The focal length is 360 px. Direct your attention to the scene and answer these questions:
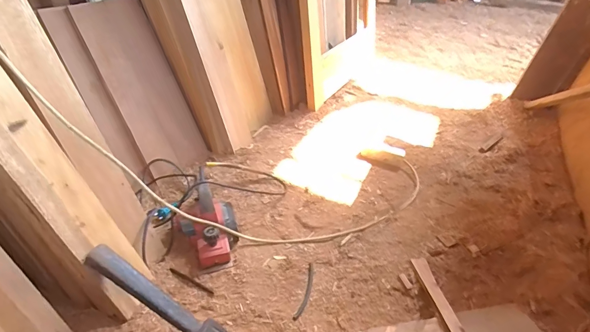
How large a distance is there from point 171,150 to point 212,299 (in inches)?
27.08

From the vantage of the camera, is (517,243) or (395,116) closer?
(517,243)

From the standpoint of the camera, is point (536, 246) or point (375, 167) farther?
point (375, 167)

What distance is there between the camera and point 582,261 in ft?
3.112

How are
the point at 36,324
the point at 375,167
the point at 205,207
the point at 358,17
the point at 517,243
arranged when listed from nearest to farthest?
the point at 36,324, the point at 205,207, the point at 517,243, the point at 375,167, the point at 358,17

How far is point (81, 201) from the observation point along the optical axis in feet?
2.503

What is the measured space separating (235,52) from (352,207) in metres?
0.795

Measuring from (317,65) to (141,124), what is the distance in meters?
0.796

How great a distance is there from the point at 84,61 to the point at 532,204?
57.90 inches

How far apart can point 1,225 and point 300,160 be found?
90.2 cm

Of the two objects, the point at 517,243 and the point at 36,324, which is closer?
the point at 36,324

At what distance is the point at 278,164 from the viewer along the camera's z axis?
53.17 inches

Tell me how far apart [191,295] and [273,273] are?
0.205 meters

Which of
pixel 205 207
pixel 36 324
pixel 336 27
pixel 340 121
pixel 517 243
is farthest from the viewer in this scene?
pixel 336 27

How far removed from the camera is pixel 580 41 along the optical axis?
149.3 cm

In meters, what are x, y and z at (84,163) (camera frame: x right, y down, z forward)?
(-0.448, -0.005, 0.771)

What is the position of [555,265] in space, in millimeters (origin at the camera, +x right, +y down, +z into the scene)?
(682, 261, 950)

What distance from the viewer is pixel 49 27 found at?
1.037 metres

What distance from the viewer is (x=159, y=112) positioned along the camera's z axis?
53.78 inches

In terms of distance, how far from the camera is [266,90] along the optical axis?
63.41 inches

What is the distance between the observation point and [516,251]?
3.313 ft

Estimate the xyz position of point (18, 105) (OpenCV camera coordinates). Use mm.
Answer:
(-502, -109, 659)

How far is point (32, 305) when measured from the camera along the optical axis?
25.84 inches
